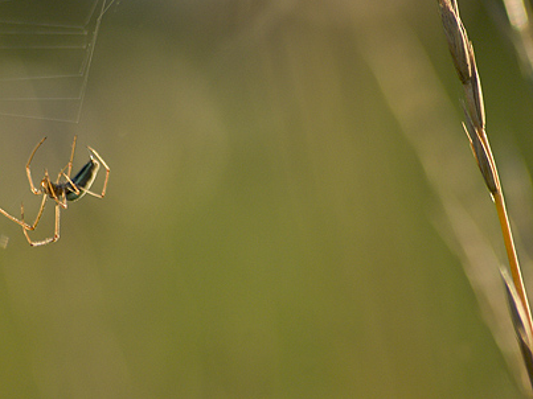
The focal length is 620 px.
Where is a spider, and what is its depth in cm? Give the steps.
Location: (57, 190)
Opposite edges: (11, 219), (103, 160)
Span in pixels = √((103 - 11)² + (219 - 160)²) = 109 px
Physical span ≈ 1.4 cm
Depth = focal length × physical span / span in pixels = 620 × 1.4 / 109 = 8.0 cm
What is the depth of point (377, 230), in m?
0.077
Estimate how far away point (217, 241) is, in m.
0.097
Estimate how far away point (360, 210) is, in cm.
7.9
